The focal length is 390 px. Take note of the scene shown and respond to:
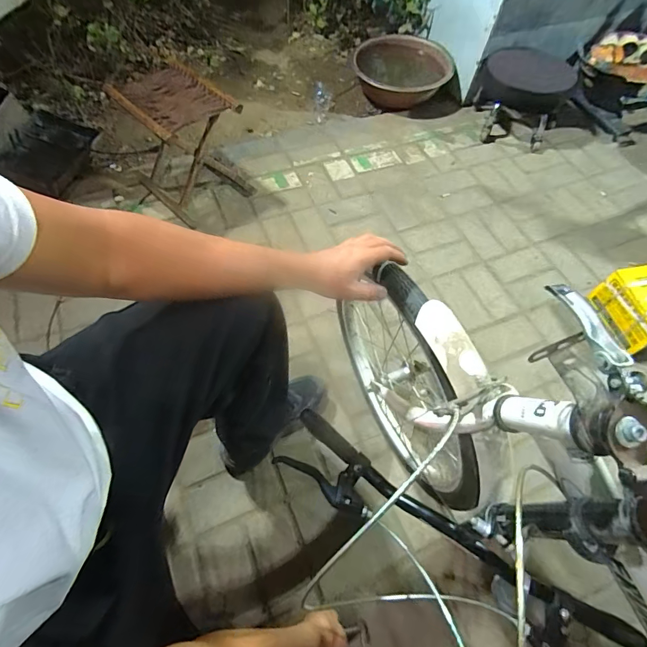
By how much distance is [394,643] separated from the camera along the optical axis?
2.311 ft

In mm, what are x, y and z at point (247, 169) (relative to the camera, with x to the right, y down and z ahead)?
(-257, -525, 1330)

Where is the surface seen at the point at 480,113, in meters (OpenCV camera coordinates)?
(0.609, -0.816, 1.519)

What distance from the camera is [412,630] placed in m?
0.71

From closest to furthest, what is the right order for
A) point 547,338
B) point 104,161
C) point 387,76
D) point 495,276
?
1. point 547,338
2. point 495,276
3. point 104,161
4. point 387,76

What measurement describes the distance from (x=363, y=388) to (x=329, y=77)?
1.38 meters

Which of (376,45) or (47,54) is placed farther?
(376,45)

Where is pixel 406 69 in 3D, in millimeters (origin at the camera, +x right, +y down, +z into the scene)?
(364, -1115, 1713)

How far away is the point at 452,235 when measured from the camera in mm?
1220

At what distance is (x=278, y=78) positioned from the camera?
1.64 metres

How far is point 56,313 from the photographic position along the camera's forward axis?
1021 millimetres

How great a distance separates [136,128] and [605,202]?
1.66m

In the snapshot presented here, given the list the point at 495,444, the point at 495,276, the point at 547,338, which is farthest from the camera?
the point at 495,276

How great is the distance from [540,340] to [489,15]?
1139mm

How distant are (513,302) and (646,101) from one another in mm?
1048

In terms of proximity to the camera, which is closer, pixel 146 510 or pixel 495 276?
pixel 146 510

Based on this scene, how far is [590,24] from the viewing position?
1502 millimetres

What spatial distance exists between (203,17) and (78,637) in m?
2.31

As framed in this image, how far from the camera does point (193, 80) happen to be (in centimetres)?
110.1

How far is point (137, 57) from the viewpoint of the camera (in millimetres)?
1554

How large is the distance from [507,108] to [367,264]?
4.601ft

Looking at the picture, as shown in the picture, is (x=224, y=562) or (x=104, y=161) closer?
(x=224, y=562)

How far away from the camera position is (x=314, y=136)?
1.47m
